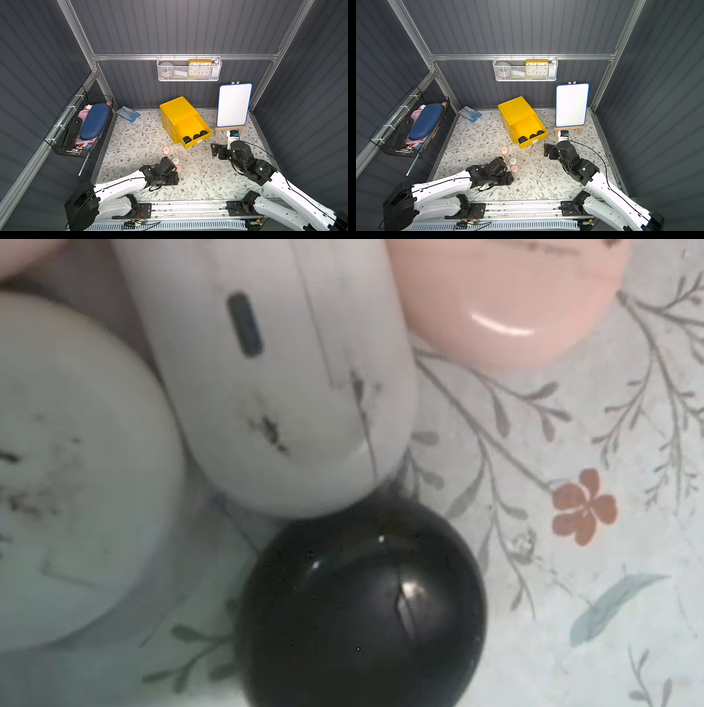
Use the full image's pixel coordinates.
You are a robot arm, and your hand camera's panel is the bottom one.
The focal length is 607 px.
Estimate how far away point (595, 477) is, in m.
0.144
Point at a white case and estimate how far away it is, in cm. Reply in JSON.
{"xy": [257, 285], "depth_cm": 8.5}
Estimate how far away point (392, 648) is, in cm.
11.0
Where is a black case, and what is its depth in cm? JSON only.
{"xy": [360, 629], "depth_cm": 10.7}
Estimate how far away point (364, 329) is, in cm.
9.3
